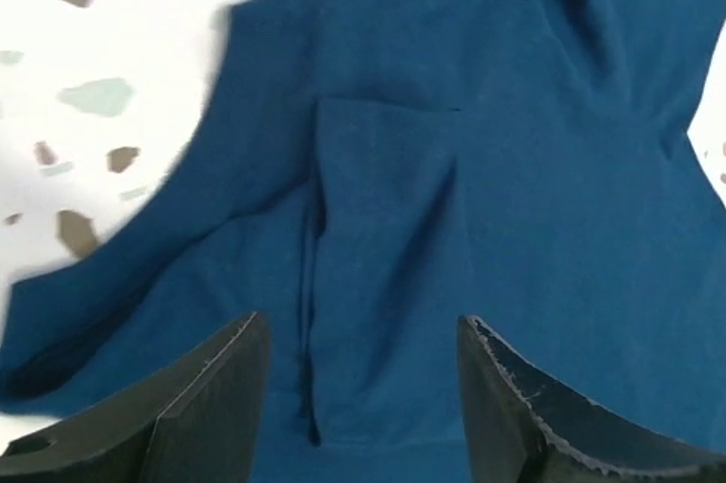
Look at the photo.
Input: Are my finger tips less than 11 inches off from the navy cloth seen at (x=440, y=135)?
Output: Yes.
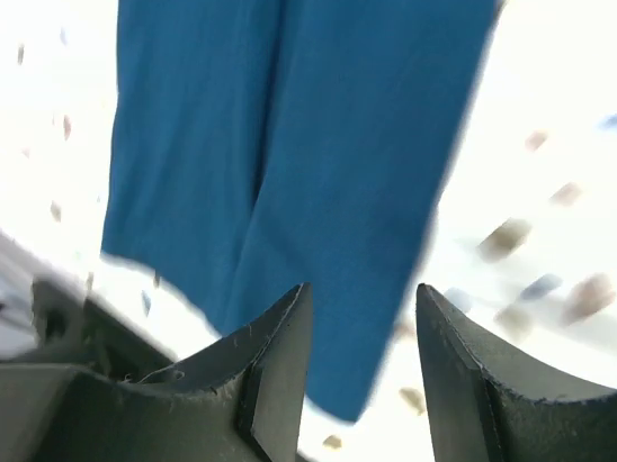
Input: Are my finger tips less than 7 inches off from the navy cloth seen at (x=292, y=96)?
Output: Yes.
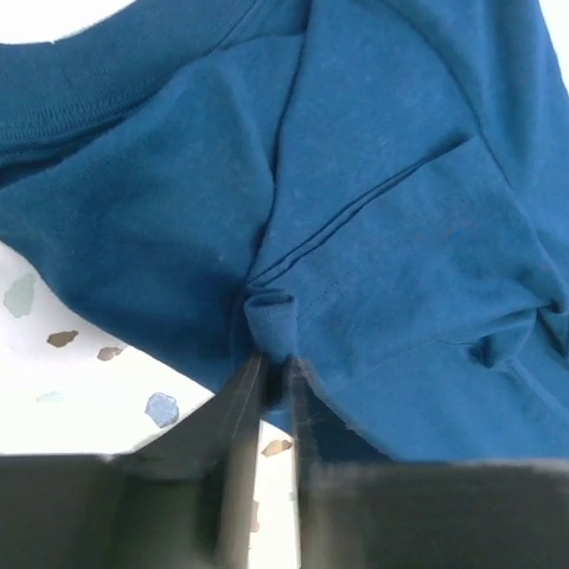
Input: Are my finger tips less than 6 inches off from the navy cloth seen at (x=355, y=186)?
Output: Yes.
